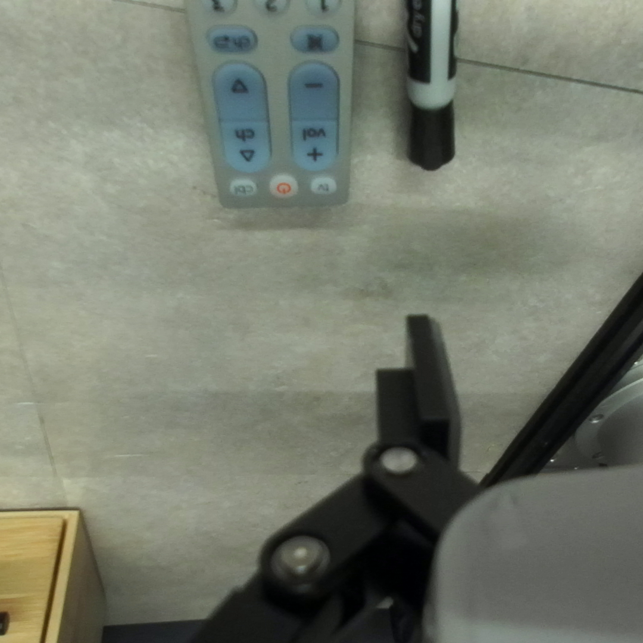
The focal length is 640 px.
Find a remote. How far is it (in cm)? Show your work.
Location: (272, 43)
Edges: (203, 103), (350, 103)
Apparent size = 350 - 203 = 147 px
Physical size ≈ 4.6 cm
Depth = focal length * physical size / apparent size = 640 * 4.6 / 147 = 20.0 cm
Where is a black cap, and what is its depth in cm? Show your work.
Location: (431, 121)
Edges: (430, 109), (431, 169)
Apparent size = sqrt((431 - 430)^2 + (169 - 109)^2) = 60 px
Physical size ≈ 2.2 cm
Depth = focal length * physical size / apparent size = 640 * 2.2 / 60 = 23.5 cm
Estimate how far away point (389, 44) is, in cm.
21.4
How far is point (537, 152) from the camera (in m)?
0.255
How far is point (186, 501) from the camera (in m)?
0.451
